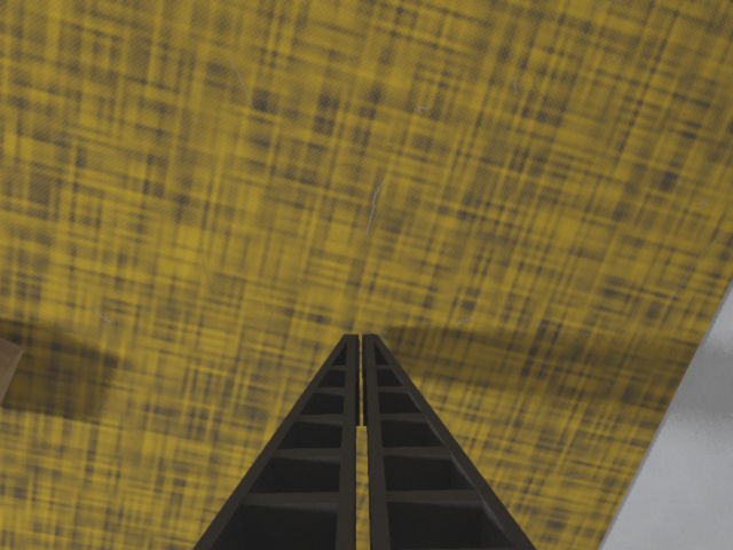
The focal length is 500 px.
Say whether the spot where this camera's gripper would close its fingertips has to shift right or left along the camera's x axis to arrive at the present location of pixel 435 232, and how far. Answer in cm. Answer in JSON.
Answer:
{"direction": "right", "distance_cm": 2.2}

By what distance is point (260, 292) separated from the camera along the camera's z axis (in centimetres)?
15.3

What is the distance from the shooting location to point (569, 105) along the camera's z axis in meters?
0.140

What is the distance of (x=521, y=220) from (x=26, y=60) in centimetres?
14.2

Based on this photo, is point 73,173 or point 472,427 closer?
point 73,173

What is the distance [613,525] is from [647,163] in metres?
0.132

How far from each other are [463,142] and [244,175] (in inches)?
2.47

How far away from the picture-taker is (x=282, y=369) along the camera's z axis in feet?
0.528

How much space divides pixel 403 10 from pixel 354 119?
0.099 feet

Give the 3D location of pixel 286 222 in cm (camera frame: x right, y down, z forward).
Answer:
(-2.3, -1.5, 14.7)

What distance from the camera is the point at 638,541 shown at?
18.9cm

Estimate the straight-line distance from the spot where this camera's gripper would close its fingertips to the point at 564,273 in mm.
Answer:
68

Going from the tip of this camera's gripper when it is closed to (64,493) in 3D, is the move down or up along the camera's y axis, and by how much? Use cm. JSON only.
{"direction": "down", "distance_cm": 4.9}

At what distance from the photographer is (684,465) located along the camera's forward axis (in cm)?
18.0

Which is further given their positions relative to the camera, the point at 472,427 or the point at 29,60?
the point at 472,427

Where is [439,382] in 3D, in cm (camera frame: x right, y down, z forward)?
(2.4, 3.5, 16.4)

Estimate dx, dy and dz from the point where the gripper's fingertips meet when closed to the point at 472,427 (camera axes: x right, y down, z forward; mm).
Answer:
(37, 27, 20)

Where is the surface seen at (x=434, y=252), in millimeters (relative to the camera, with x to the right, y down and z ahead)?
(21, -7, 151)

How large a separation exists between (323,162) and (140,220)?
0.056 m

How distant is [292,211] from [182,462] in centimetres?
9.4

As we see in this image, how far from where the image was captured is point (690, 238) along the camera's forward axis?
15.3 centimetres

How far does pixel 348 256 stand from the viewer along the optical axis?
151mm

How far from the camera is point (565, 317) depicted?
0.159 metres

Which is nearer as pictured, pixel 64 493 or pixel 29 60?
pixel 29 60

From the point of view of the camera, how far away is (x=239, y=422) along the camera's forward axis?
166mm
